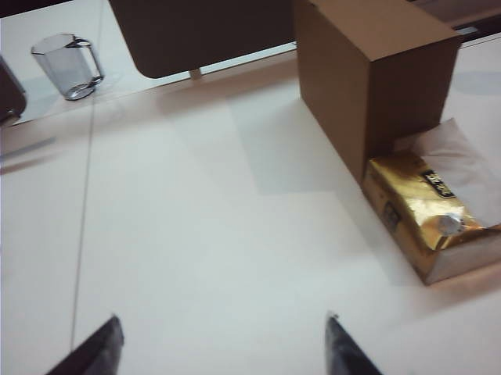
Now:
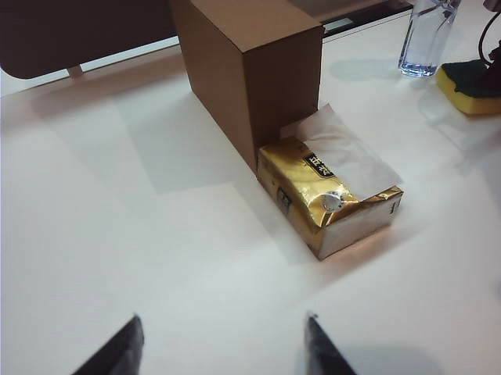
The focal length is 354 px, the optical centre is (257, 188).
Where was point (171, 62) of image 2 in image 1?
[283, 68]
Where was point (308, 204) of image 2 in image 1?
[421, 223]
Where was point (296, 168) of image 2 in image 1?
[410, 184]
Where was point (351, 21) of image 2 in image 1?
[476, 30]
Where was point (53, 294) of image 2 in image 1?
[164, 272]
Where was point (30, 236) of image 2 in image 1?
[148, 218]
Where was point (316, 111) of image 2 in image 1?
[438, 125]
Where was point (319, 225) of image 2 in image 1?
[432, 248]
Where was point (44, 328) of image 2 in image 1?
[153, 302]
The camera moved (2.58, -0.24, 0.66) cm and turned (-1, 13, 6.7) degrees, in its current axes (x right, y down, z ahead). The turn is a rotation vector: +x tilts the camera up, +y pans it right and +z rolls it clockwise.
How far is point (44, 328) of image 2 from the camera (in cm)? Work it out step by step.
In image 1: (153, 302)
Lens distortion: small
Without the rotation = (153, 302) rotated by (1, -13, -6.7) degrees = (75, 323)
Shift in x = 75 - 44 = 31 px
Pixels from centre = 75 - 257 = -182 px
Depth = (focal length * move right - pixels from centre * move ahead) / shift = (354 * 2.58 - (-182) * 0.66) / 31 = (913.32 - (-120.12)) / 31 = 1033.44 / 31 = 33.3 cm
